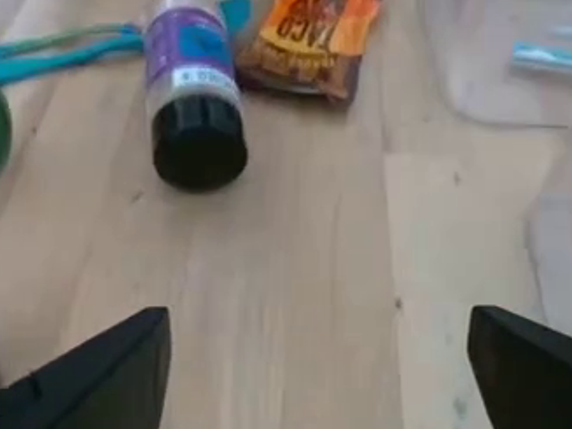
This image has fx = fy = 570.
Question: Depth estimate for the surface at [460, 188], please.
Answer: 11.6 inches

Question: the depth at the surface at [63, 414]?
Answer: 2.5 inches

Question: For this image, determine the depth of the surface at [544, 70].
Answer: 13.9 inches

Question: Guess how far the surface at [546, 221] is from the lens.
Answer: 11.0 inches

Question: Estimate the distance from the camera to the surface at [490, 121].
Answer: 12.8 inches

